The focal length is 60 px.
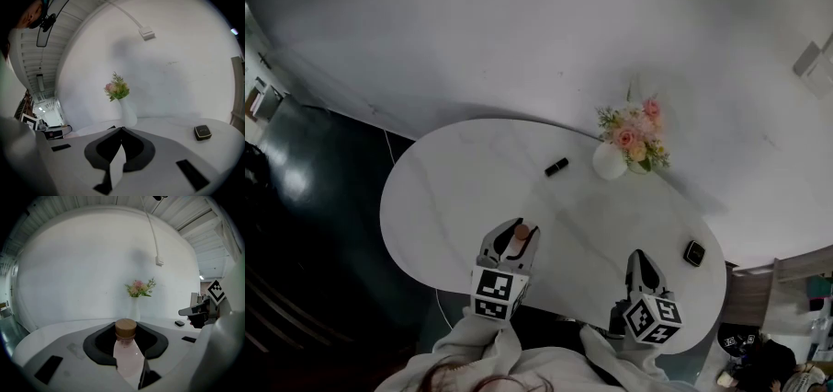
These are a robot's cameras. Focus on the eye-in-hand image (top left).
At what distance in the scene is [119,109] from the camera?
50.0cm

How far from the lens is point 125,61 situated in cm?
38.3

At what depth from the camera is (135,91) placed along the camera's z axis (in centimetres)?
41.0

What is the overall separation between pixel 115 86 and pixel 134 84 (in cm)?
19.0

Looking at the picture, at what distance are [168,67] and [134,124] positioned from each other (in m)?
0.426

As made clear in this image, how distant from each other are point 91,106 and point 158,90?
711 millimetres

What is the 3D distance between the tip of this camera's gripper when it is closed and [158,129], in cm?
26.5

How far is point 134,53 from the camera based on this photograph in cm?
34.2

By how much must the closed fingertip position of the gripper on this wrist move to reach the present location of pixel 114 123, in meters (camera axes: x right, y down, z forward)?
(-0.063, 0.165, 0.385)

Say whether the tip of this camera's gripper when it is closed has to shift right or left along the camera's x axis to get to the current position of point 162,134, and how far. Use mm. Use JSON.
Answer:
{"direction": "right", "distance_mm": 192}

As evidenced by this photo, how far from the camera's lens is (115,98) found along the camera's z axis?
0.335 meters

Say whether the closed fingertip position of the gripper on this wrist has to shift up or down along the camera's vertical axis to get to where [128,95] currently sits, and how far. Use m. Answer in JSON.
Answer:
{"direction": "up", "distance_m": 0.080}

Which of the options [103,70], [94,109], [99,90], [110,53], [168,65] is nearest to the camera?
[168,65]

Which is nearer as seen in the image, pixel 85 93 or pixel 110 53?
pixel 110 53

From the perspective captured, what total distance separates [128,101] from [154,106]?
0.664ft

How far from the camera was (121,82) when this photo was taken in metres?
0.260

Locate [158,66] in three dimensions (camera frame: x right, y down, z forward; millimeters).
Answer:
(231, -206, 307)

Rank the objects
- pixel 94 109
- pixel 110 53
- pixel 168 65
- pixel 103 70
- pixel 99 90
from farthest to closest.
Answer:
1. pixel 94 109
2. pixel 99 90
3. pixel 103 70
4. pixel 110 53
5. pixel 168 65

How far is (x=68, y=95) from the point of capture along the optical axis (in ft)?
3.066

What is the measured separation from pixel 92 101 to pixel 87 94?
0.358 ft

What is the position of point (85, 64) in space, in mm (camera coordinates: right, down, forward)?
(-425, -394, 545)

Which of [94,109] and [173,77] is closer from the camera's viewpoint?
[173,77]

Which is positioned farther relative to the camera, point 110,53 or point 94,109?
point 94,109

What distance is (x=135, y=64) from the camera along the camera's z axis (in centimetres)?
36.0

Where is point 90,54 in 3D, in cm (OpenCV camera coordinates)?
(-33.5, -46.5, 48.5)

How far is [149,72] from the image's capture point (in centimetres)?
34.1

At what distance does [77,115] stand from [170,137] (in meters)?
1.316
